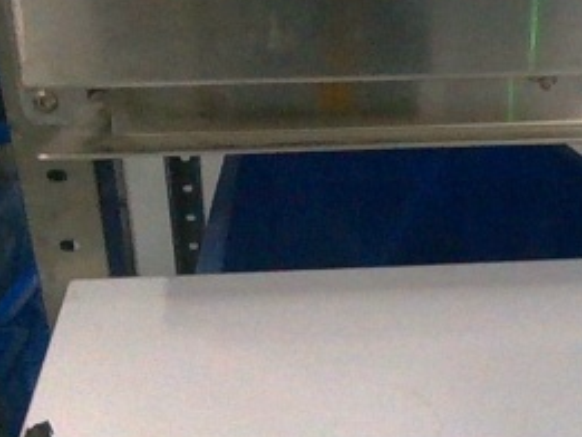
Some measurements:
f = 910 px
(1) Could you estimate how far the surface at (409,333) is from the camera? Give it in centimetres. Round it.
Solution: Estimated at 40 cm.
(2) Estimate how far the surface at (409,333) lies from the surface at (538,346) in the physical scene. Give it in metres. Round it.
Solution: Roughly 0.06 m in a straight line.
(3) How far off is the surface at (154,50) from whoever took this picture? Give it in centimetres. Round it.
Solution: It's 38 cm away.
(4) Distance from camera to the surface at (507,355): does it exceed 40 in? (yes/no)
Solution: no
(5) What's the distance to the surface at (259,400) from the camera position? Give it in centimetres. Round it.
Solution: Around 37 cm.
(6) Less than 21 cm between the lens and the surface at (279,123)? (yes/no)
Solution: no
